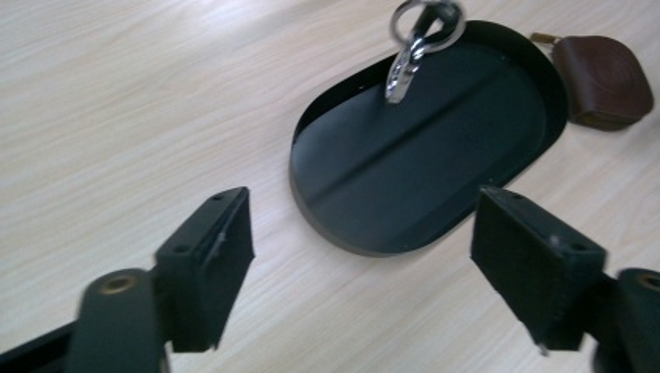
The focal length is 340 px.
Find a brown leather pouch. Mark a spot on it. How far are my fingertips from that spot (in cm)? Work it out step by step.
Where the fingertips would meet: pixel (358, 209), depth ≈ 11.4 cm
Brown leather pouch: pixel (610, 97), depth ≈ 34.1 cm
Ahead = object depth - fingertip depth = 34.1 - 11.4 = 22.7 cm
Right of the fingertips ≈ 27.6 cm
Down from the fingertips ≈ -9.9 cm
Distance = √(ahead² + right² + down²) = √(22.7² + 27.6² + (-9.9)²) = 37.1 cm
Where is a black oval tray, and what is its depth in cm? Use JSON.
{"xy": [393, 162], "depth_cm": 30.8}
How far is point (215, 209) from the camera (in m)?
0.087
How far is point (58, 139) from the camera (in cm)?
26.9
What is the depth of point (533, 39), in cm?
38.9
